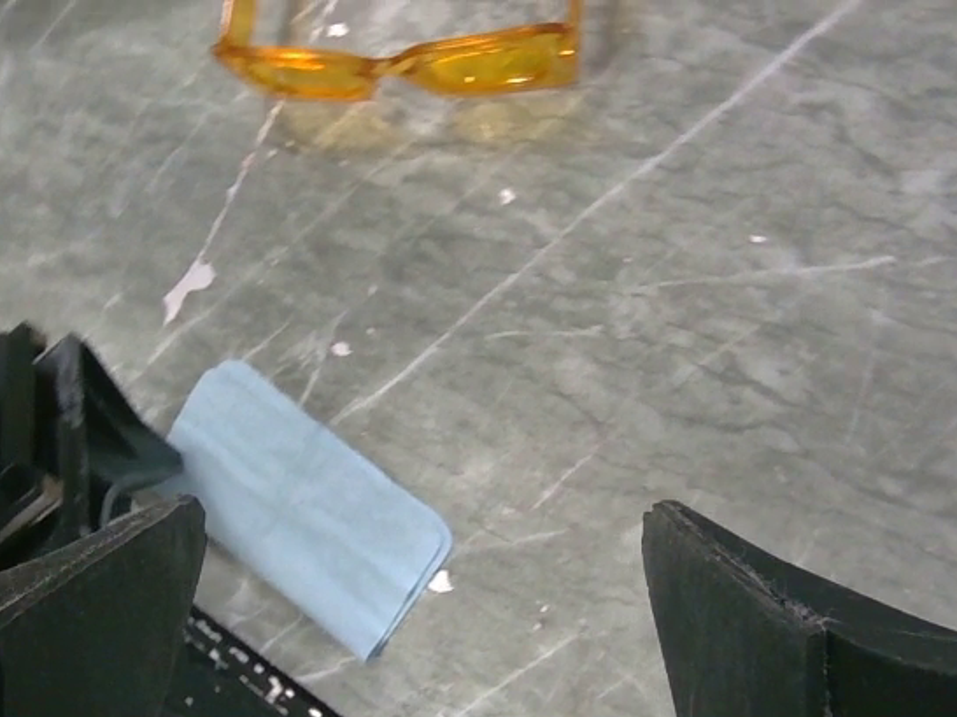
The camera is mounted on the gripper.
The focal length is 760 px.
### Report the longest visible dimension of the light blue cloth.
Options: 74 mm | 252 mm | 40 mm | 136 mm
136 mm

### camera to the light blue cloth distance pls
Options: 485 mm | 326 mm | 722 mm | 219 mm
326 mm

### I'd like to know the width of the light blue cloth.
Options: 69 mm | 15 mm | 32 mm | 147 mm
69 mm

